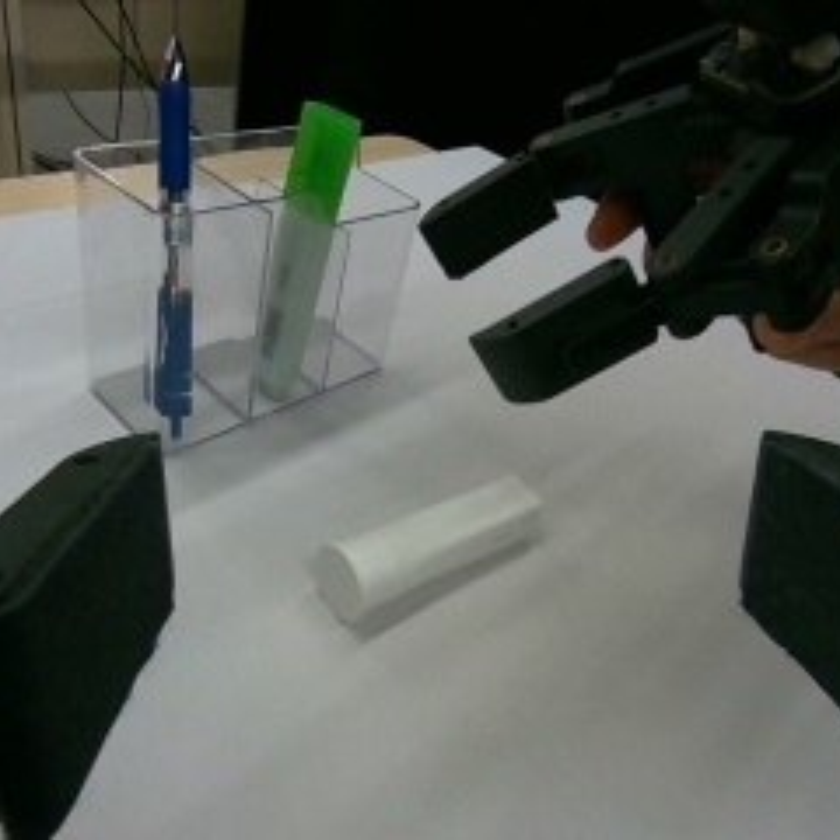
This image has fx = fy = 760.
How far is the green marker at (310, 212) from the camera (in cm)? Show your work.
True size ≈ 11.7 cm
Edges: (268, 395), (335, 105)
Size in pixels = sqrt((335 - 268)^2 + (395 - 105)^2) = 298 px
Distance from the camera = focal length * true size / size in pixels = 760 * 11.7 / 298 = 29.8 cm
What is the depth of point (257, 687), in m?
0.226
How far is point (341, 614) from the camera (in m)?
0.250
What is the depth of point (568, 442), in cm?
35.7
